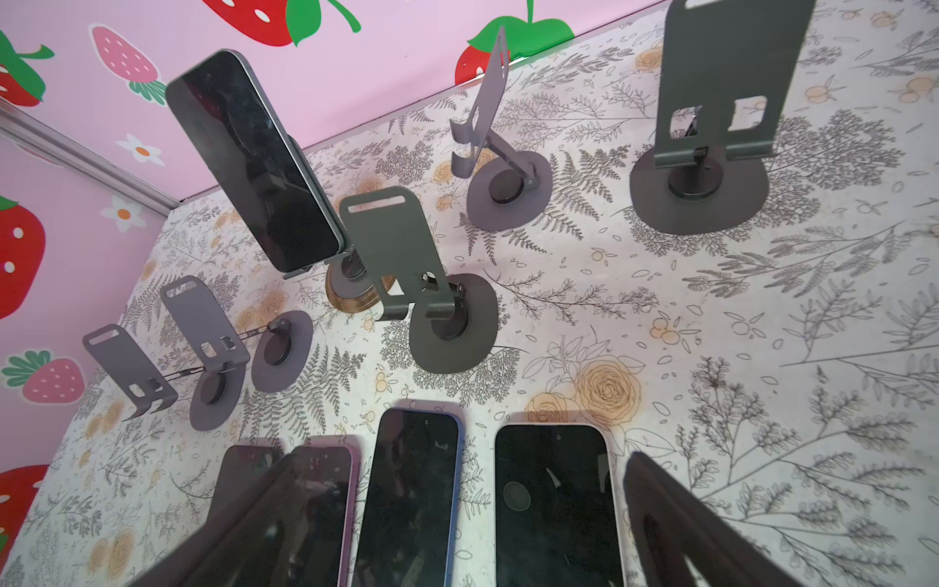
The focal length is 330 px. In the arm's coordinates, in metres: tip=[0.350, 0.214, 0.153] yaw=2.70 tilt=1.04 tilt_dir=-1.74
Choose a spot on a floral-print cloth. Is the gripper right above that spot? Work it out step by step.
Floral-print cloth: pixel (741, 349)
Going straight down, the gripper lands at: (551, 478)
Error right in the image ≈ 0.118 m
Error up in the image ≈ 0.061 m
Image right, in the arm's axes = (cos(yaw), sin(yaw)) = (cos(2.70), sin(2.70)) = (-0.904, 0.427)
Image up, in the arm's axes = (-sin(yaw), cos(yaw)) = (-0.427, -0.904)
Move = error right * image right + error up * image up = 0.118 * (-0.904, 0.427) + 0.061 * (-0.427, -0.904) = (-0.133, -0.005) m
New position = tip + move = (0.350, 0.214) + (-0.133, -0.005) = (0.217, 0.209) m
Distance to move = sqrt((-0.133)^2 + (-0.005)^2) = 0.133 m
Lined up (within 0.02 m)? 0.133 >= 0.02, so no
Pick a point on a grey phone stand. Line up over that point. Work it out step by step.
Grey phone stand: pixel (699, 182)
Going straight down, the gripper lands at: (551, 478)
Error right in the image ≈ 0.129 m
Error up in the image ≈ 0.172 m
Image right, in the arm's axes = (cos(yaw), sin(yaw)) = (cos(2.70), sin(2.70)) = (-0.904, 0.427)
Image up, in the arm's axes = (-sin(yaw), cos(yaw)) = (-0.427, -0.904)
Move = error right * image right + error up * image up = 0.129 * (-0.904, 0.427) + 0.172 * (-0.427, -0.904) = (-0.190, -0.100) m
New position = tip + move = (0.350, 0.214) + (-0.190, -0.100) = (0.160, 0.114) m
Distance to move = sqrt((-0.190)^2 + (-0.100)^2) = 0.215 m
Lined up to begin with (within 0.02 m)? 0.215 >= 0.02, so no
